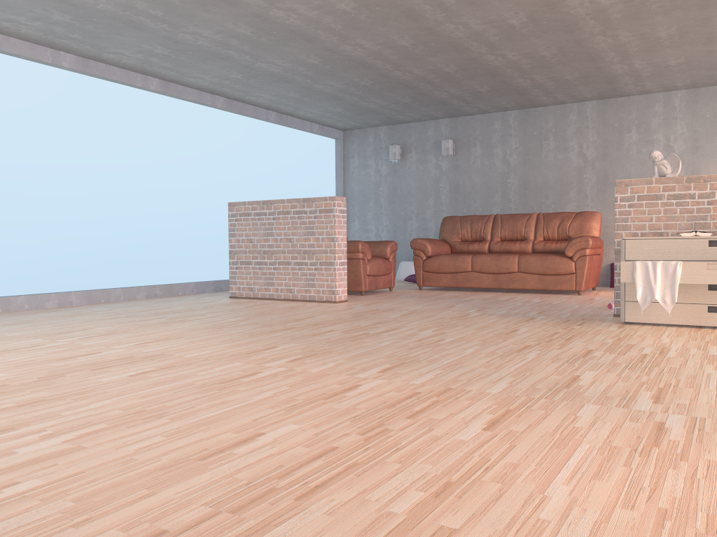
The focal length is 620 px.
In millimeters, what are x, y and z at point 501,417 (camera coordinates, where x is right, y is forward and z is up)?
(474, 2057, -493)

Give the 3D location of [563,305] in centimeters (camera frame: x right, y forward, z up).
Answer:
(187, 568, -34)

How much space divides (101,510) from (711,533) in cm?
126

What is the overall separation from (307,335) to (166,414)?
1.87 meters

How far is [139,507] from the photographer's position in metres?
1.37

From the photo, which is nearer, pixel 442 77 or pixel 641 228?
pixel 641 228

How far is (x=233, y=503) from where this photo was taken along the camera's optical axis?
1.39 meters

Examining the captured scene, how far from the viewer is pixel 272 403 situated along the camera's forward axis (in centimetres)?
226

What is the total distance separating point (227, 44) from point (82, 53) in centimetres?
147

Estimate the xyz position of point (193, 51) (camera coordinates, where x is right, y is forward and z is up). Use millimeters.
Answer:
(-1600, 6026, 2110)

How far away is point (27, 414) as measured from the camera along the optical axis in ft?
7.01

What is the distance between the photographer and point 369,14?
5100 millimetres

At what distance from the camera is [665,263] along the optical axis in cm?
401

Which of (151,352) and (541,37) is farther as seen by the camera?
(541,37)

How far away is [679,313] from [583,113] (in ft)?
16.0

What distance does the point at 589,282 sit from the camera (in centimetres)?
701

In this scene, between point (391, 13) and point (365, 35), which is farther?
point (365, 35)

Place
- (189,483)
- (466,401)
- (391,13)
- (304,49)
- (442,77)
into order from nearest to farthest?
1. (189,483)
2. (466,401)
3. (391,13)
4. (304,49)
5. (442,77)

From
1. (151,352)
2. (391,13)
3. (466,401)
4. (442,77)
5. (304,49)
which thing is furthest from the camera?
(442,77)

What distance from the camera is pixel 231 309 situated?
5.64m

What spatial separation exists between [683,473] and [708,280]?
277cm

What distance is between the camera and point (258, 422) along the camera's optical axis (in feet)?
6.62

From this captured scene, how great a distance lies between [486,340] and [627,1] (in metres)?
3.12
